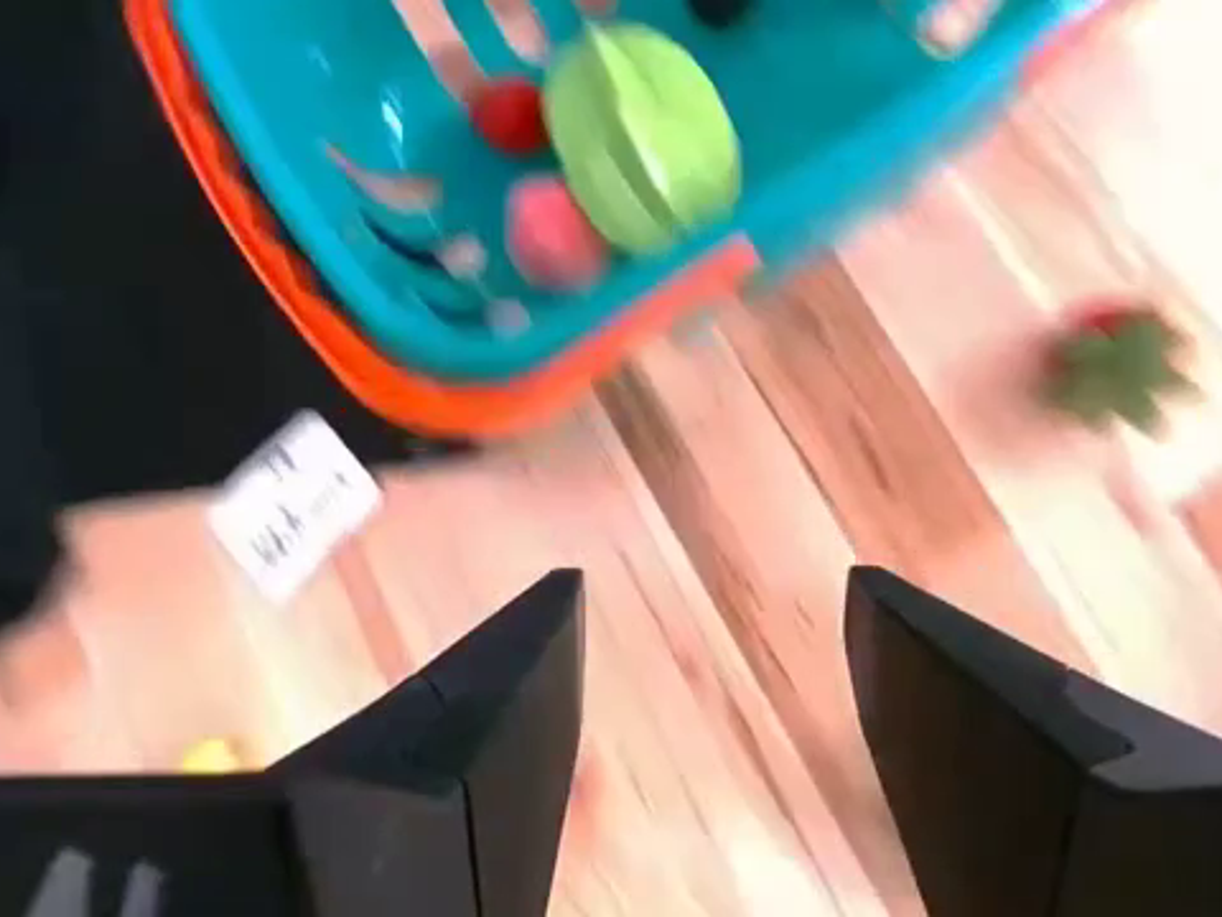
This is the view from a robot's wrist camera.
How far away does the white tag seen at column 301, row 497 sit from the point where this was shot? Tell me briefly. About 25.8 cm.
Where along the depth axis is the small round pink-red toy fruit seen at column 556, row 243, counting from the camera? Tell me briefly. That's 24.8 cm.
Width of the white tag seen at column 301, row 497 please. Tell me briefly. My estimate is 4.9 cm.
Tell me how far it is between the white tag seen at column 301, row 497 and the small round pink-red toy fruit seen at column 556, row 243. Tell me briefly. I'd say 11.2 cm.
